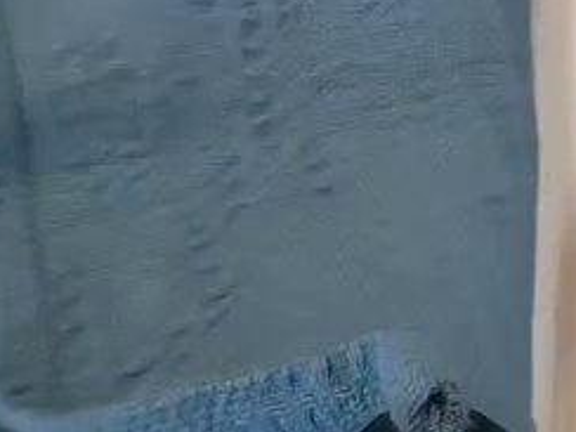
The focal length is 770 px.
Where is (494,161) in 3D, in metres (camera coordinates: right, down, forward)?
(0.069, -0.018, 0.251)

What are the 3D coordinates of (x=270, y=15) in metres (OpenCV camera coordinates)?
(-0.004, -0.058, 0.233)

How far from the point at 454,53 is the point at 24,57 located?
13.0 centimetres

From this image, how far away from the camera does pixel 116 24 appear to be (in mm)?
214

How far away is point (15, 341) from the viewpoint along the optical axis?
0.191 meters

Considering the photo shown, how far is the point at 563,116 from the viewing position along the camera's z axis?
10.31 inches

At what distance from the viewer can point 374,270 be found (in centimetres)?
23.0

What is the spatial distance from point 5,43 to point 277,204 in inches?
3.16

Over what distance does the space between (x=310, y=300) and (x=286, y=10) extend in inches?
3.40

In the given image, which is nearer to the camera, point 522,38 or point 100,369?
point 100,369

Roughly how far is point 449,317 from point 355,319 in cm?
3.3

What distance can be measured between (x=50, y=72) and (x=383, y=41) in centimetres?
10.0

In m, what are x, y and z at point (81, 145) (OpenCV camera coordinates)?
(-0.053, -0.018, 0.207)

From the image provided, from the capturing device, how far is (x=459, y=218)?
9.56 inches

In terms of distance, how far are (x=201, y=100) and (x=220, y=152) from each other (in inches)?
0.60

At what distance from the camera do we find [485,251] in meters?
0.244

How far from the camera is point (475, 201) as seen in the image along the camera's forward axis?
246 mm

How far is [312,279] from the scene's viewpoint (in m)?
0.222

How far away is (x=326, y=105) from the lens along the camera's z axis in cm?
23.5
